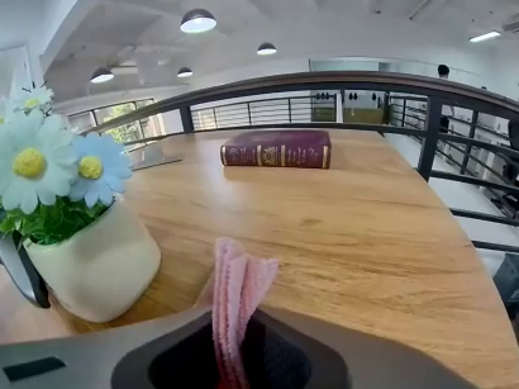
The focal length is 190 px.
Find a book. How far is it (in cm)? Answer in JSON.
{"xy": [274, 151], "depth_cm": 35.1}
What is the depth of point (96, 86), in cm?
364.4
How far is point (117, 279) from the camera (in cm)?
12.9
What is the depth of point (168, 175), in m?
0.414
